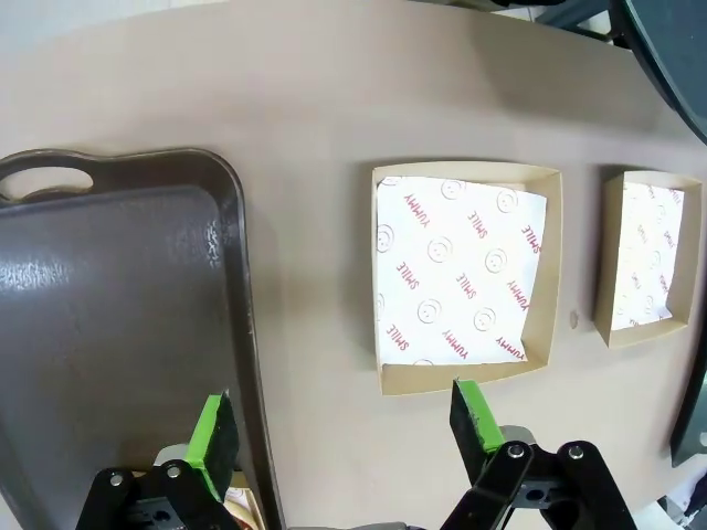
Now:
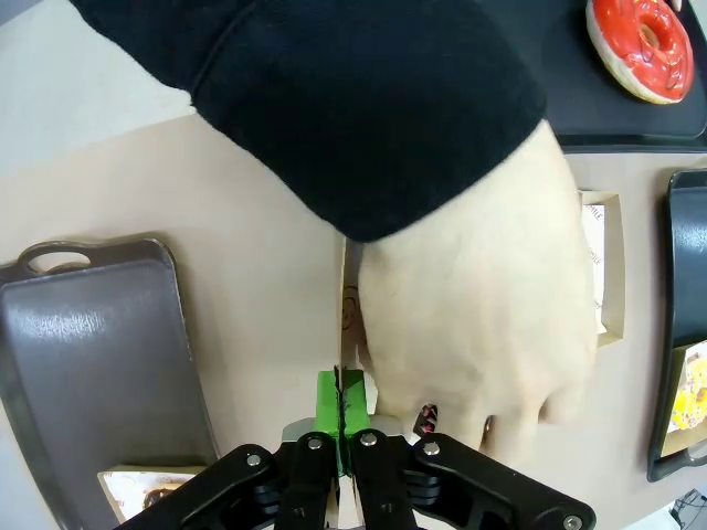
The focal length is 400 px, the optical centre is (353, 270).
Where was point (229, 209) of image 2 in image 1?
[318, 125]
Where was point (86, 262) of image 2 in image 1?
[86, 185]
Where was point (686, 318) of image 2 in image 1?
out of view
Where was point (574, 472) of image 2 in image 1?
[619, 455]
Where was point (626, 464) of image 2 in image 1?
[653, 450]
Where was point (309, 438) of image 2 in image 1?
on the gripper
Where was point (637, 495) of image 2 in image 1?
[658, 479]
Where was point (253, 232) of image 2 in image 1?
[349, 161]
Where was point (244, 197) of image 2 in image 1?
[342, 112]
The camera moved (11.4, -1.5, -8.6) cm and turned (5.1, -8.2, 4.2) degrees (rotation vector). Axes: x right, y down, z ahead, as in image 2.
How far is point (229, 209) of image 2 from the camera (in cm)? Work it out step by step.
Same point in image 1: (318, 125)
Lens distortion: small
With the camera's turn undone = (318, 125) rotated by (-5.1, 8.2, -4.2) degrees = (367, 165)
Shift in x = 367 − 229 = 138 px
Pixels from centre = 367 − 353 = 14 px
Depth = (focal length × move right − pixels from centre × move ahead) / shift = (400 × 11.4 − 14 × (-8.6)) / 138 = (4560 − (-120.4)) / 138 = 4680.4 / 138 = 33.9 cm
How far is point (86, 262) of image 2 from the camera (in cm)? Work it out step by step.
Same point in image 1: (86, 185)
Lens distortion: too large to triangulate
Depth ≈ 32.9 cm
